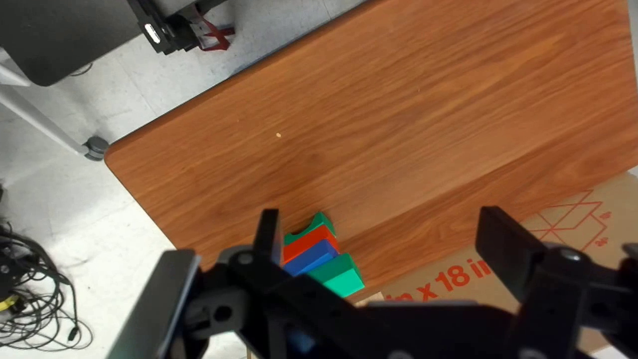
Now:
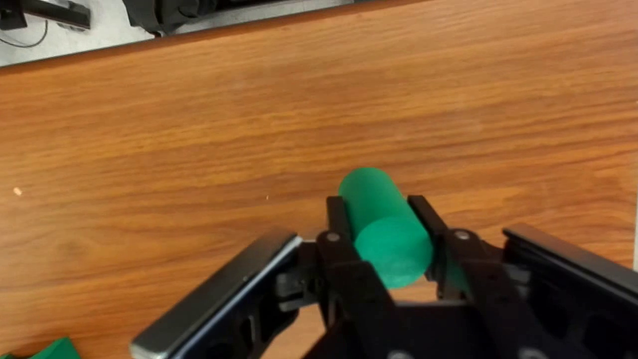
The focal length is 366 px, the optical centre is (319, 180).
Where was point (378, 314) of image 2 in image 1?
on the gripper
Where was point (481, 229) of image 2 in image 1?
[544, 65]
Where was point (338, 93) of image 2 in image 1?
[448, 14]
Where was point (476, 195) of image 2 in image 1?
[536, 47]
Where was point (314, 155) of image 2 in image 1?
[440, 56]
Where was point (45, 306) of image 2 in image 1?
[305, 197]
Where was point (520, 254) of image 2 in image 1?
on the gripper
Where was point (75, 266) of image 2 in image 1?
[318, 167]
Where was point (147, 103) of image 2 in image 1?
[343, 58]
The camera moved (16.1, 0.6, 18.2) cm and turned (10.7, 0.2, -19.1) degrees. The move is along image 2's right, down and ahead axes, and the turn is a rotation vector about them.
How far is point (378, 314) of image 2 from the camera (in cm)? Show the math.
Same point in image 1: it moves with the camera, so can't triangulate
Depth by eye ≈ 8.3 cm
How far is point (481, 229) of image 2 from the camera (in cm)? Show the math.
Same point in image 1: (544, 65)
Lens distortion: small
Without the rotation = (544, 65) rotated by (-10.7, -0.2, 19.1) degrees = (551, 212)
Disparity in x = 551 - 481 = 70 px
Pixels from centre = 551 - 319 = 232 px
Depth = (focal length · move right - pixels from centre · move ahead) / disparity = (366 · 16.1 - 232 · 18.2) / 70 = (5892.6 - 4222.4) / 70 = 1670.2 / 70 = 23.9 cm
